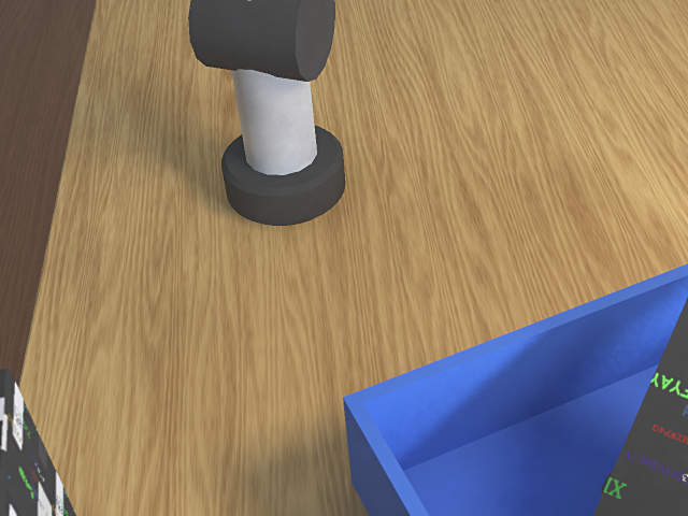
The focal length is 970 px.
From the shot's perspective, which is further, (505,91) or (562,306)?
(505,91)

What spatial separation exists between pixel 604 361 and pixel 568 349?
0.036 m

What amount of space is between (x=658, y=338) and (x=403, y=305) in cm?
16.2

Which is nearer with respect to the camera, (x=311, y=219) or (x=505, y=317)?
(x=505, y=317)

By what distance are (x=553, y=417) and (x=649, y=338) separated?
72mm

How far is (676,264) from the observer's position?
64.5 cm

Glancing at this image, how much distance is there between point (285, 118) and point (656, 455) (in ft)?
1.111

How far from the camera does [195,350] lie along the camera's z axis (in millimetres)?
616

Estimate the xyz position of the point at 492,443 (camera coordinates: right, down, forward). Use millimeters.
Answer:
(84, 105, 546)

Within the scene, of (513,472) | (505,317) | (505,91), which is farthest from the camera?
(505,91)

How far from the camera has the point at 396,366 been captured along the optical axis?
596 millimetres

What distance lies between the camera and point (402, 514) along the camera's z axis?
17.60 inches

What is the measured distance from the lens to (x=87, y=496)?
0.541m

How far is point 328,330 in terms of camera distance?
0.622 m

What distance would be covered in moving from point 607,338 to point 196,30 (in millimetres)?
317

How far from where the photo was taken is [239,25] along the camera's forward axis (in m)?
0.603

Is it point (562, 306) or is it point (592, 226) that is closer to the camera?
point (562, 306)

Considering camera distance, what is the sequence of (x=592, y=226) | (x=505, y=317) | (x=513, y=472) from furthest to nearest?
(x=592, y=226) → (x=505, y=317) → (x=513, y=472)

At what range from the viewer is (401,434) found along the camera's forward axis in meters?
0.514

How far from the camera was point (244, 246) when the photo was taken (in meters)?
0.687

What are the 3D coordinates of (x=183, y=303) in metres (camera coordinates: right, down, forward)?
(-0.108, 0.031, 0.648)

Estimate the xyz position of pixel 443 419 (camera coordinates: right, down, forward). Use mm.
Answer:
(54, 87, 522)

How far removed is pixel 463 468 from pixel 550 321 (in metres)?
0.096
